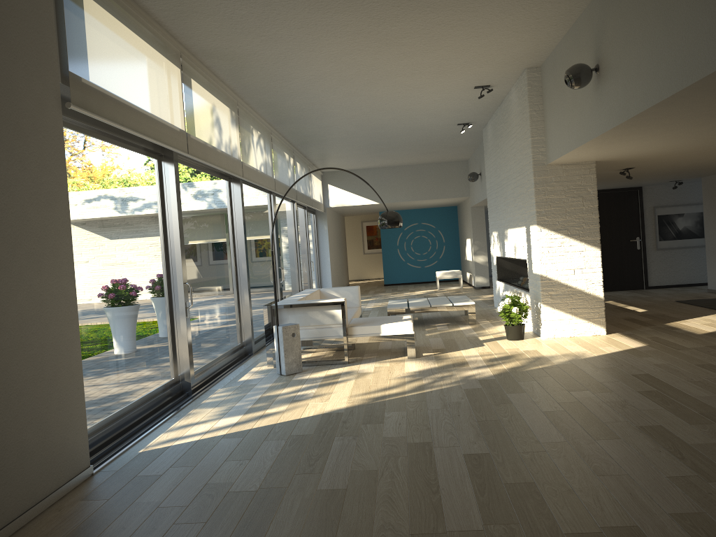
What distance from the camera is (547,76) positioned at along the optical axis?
664 centimetres

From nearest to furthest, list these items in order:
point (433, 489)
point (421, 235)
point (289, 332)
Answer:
point (433, 489), point (289, 332), point (421, 235)

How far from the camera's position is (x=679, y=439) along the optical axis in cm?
339

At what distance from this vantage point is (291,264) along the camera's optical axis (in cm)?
1048

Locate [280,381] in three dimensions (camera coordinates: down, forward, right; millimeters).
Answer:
(1110, 5694, -709)

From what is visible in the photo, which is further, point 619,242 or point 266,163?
point 619,242

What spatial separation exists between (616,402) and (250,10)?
12.8 ft

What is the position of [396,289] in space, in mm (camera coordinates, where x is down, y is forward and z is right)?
(778, 16467, 1012)

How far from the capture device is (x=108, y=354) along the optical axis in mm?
4244

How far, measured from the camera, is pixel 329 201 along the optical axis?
48.8 ft

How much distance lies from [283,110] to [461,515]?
21.2 feet

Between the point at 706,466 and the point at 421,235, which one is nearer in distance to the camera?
the point at 706,466

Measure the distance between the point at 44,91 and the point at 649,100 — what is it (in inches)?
144

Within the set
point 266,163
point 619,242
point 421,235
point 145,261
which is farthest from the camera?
point 421,235

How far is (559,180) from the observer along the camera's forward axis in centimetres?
695

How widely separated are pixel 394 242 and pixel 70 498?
15381 millimetres

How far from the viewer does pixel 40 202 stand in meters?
3.19

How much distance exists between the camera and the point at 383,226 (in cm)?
689

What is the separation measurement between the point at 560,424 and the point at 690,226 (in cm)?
948

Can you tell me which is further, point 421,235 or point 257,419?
point 421,235

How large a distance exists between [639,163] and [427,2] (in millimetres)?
4062

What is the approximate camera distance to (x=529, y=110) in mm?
6963

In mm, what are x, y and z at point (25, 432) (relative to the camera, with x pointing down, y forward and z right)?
(812, 2930, -1571)
